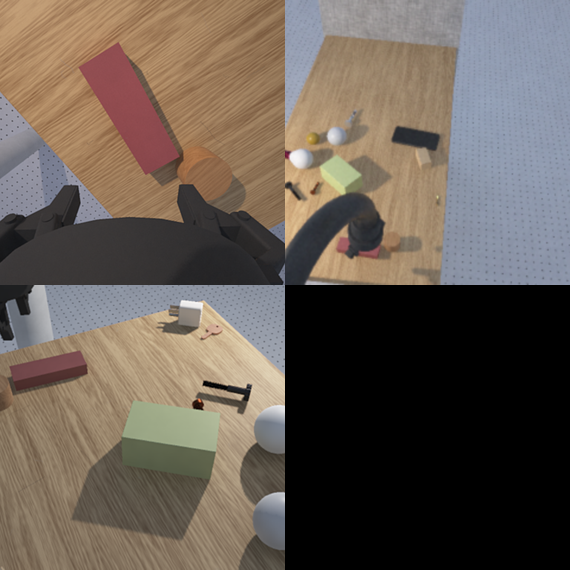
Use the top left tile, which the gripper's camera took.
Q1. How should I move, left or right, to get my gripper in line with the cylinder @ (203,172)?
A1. I'd say right.

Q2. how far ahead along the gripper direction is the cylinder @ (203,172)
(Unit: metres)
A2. Something like 0.047 metres.

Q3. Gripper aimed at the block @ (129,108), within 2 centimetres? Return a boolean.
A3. false

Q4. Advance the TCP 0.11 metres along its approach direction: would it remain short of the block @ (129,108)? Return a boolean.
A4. false

